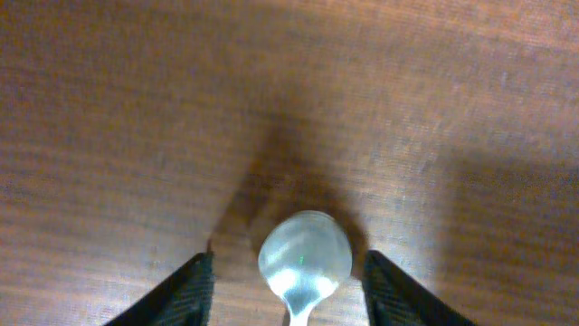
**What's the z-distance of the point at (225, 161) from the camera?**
4 in

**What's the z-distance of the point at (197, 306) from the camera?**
3 in

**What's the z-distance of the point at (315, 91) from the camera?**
4 in

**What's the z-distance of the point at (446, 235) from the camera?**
4 in

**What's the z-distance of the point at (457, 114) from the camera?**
4 in

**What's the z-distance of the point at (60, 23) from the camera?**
3 in

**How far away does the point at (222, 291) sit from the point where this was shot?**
4 in

